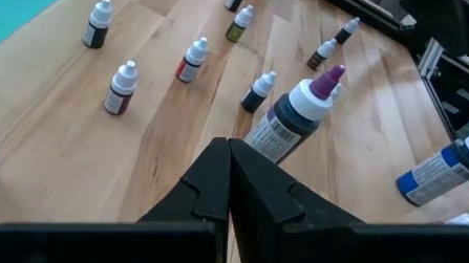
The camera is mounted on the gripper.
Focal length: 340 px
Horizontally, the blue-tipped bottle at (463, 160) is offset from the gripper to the right.
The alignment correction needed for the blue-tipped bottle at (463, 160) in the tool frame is 23.3 cm right and 10.6 cm down.
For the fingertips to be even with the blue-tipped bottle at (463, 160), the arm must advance 17.8 cm.
